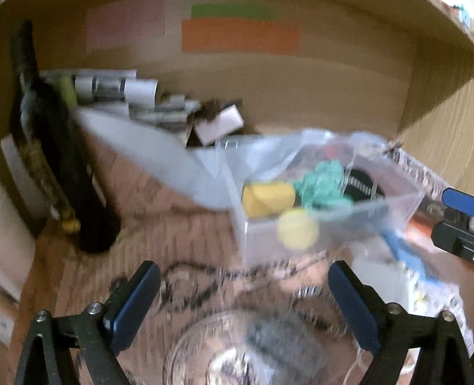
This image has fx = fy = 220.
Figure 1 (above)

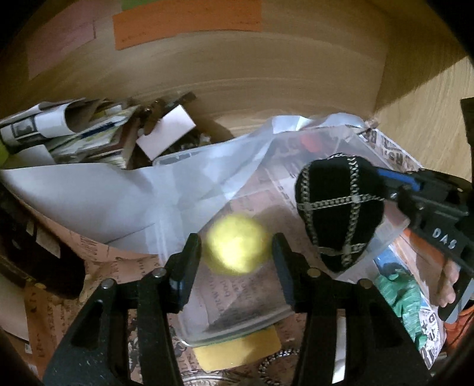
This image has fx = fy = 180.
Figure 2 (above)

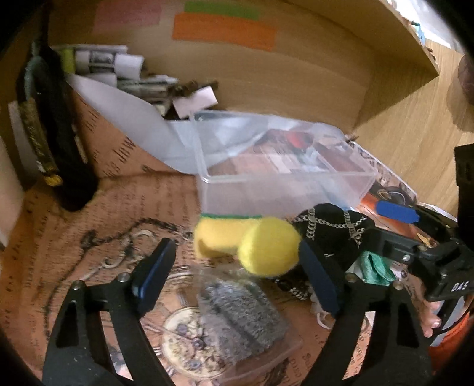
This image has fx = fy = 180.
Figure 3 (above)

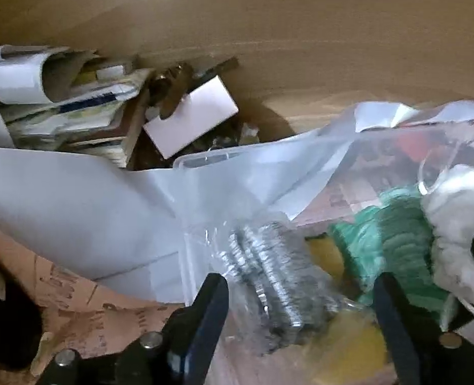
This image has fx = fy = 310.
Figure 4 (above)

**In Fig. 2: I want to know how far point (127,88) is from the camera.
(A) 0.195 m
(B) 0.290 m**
A

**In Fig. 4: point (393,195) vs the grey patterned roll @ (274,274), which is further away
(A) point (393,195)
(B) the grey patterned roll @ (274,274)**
A

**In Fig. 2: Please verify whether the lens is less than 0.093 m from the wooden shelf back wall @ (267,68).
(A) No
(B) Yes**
A

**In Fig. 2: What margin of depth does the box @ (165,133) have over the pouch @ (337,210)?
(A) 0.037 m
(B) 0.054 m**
B

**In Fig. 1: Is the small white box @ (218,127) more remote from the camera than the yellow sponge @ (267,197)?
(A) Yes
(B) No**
A

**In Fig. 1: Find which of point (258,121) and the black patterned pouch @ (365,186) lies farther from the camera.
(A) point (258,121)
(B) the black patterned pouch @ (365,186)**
A

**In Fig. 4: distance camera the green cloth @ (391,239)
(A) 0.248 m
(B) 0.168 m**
B

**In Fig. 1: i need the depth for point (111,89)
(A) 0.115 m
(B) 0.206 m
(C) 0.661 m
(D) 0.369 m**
B

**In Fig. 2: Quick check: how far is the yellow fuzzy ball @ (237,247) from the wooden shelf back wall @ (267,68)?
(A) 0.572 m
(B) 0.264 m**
B

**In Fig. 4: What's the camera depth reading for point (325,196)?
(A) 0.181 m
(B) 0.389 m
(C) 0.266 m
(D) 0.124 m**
C

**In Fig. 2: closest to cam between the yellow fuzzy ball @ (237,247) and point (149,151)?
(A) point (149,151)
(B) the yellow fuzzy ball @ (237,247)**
B

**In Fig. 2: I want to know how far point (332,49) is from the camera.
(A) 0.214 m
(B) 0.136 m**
A

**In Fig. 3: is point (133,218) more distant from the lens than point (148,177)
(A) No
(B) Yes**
A

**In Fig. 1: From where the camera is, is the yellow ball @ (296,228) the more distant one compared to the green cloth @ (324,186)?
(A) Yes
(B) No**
B

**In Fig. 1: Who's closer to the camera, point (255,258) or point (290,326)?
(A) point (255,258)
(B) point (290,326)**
B

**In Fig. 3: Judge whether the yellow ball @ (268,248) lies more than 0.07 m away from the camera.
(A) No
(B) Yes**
B

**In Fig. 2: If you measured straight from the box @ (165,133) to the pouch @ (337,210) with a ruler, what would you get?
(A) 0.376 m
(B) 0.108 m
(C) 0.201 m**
C

